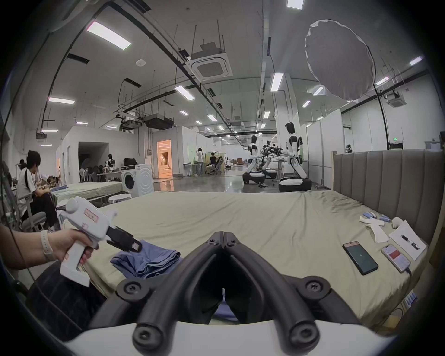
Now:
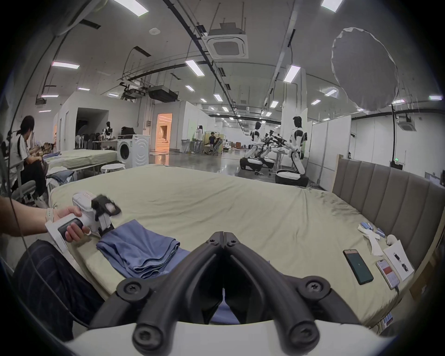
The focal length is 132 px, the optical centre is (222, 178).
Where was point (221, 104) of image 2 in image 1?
[216, 124]
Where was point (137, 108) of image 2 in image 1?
[136, 138]
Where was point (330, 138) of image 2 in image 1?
[325, 136]
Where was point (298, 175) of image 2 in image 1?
[300, 180]
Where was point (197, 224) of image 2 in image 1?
[199, 239]
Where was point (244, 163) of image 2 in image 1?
[247, 178]
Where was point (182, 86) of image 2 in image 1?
[176, 112]
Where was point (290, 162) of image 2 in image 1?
[291, 169]
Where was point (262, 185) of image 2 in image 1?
[261, 196]
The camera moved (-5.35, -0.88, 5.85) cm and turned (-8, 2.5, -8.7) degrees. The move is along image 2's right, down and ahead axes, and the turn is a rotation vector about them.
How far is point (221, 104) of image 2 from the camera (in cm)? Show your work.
Same point in image 1: (216, 124)
Lens distortion: too large to triangulate
Depth ~ 778.5 cm
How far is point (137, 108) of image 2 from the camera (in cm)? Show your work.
Same point in image 1: (136, 138)
Lens distortion: too large to triangulate
Depth ~ 626.8 cm
